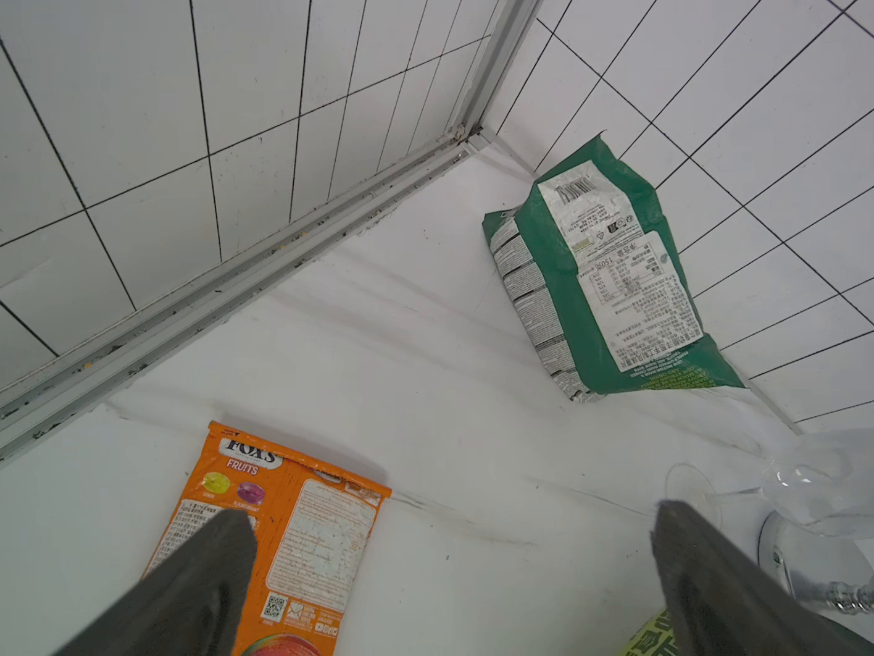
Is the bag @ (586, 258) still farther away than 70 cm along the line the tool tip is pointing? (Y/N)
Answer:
N.
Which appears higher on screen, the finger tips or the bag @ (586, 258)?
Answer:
The bag @ (586, 258).
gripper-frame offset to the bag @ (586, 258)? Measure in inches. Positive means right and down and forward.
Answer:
(+5.4, +2.4, +11.3)
